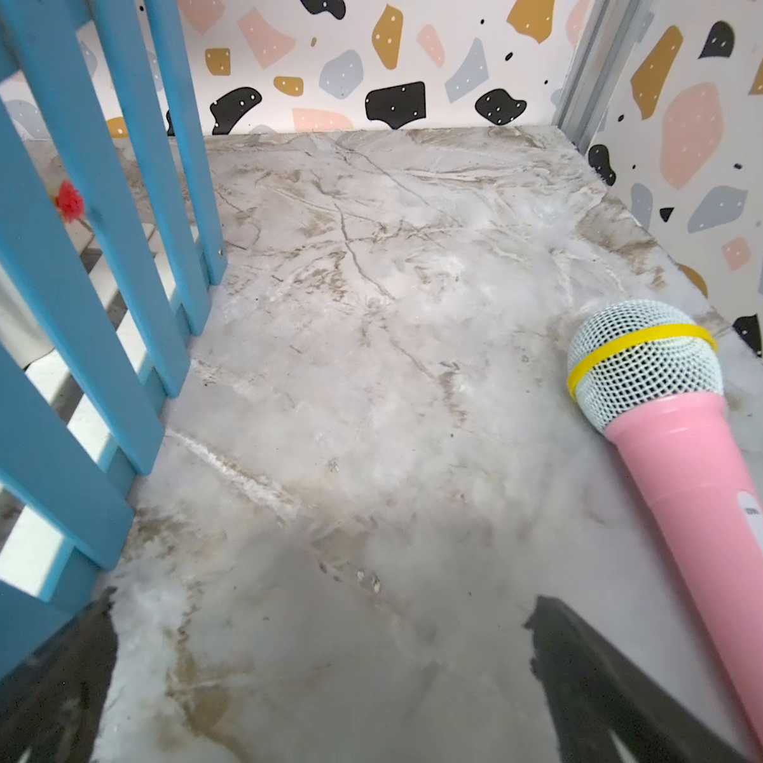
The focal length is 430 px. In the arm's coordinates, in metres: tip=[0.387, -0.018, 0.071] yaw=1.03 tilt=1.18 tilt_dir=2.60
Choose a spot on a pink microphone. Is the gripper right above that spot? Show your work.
Pink microphone: pixel (646, 385)
Where the gripper would land: (326, 671)
Offset right in the image ≈ 0.117 m
Offset up in the image ≈ 0.079 m
Image right, in the arm's axes = (cos(yaw), sin(yaw)) = (cos(1.03), sin(1.03)) = (0.515, 0.857)
Image up, in the arm's axes = (-sin(yaw), cos(yaw)) = (-0.857, 0.515)
Move = offset right · image right + offset up · image up = 0.117 · (0.515, 0.857) + 0.079 · (-0.857, 0.515) = (-0.007, 0.141) m
New position = tip + move = (0.387, -0.018) + (-0.007, 0.141) = (0.380, 0.123) m
Distance to move = √((-0.007)² + 0.141²) = 0.141 m
Lined up (within 0.02 m)? 0.141 ≥ 0.02, so no
